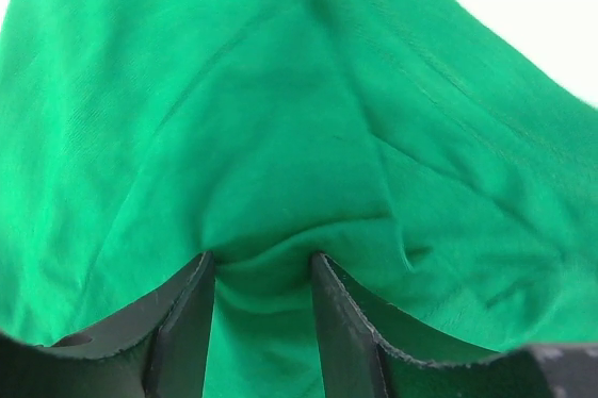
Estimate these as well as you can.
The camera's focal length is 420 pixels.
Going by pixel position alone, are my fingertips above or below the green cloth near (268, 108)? Below.
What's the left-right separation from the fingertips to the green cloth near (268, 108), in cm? Right 0.2 cm.
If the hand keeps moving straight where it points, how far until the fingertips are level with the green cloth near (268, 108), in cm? About 3.0 cm.
